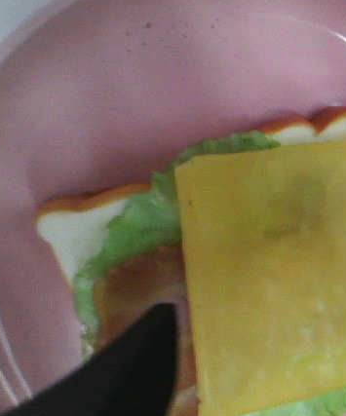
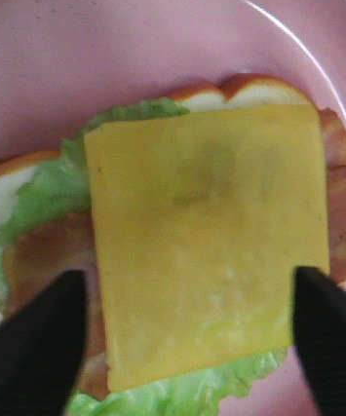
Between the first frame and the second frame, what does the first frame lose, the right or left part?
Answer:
right
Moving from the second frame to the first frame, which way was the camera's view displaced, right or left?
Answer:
left
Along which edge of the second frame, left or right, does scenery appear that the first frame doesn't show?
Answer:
right
